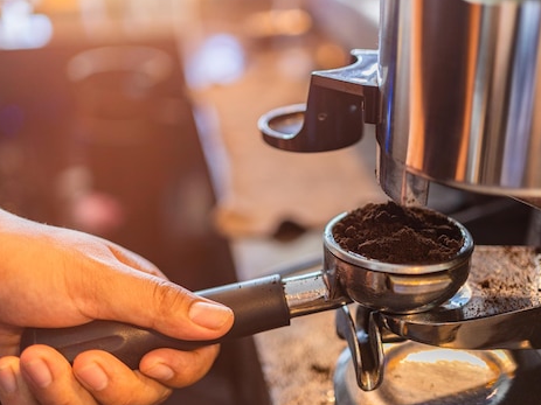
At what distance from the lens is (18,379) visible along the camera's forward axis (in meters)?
0.51

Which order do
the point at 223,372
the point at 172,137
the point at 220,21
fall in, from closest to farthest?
the point at 223,372 < the point at 172,137 < the point at 220,21

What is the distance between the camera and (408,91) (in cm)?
37

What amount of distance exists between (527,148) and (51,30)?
2.00 m

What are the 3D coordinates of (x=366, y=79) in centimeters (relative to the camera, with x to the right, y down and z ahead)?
(6, -8, 43)

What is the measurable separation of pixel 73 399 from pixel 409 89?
0.35 metres

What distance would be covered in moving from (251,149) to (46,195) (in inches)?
25.4

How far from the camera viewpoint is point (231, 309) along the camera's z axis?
18.7 inches

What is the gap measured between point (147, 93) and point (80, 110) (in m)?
0.24

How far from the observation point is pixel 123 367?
50cm

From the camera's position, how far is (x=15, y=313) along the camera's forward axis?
567mm

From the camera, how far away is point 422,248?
0.42 meters

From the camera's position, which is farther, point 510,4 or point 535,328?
point 535,328

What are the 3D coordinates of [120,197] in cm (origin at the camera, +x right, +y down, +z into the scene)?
(-35, -1, 157)

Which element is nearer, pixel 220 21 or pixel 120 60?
pixel 120 60

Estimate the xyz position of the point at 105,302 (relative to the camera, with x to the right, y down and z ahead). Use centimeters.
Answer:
(-12, 8, 51)

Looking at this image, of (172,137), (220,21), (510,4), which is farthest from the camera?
(220,21)

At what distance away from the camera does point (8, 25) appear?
85.8 inches

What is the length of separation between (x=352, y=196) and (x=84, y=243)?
59 centimetres

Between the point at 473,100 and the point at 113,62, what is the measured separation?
5.48ft

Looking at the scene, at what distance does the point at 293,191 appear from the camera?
3.63ft

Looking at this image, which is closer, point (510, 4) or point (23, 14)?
point (510, 4)

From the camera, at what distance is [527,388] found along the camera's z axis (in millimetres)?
504
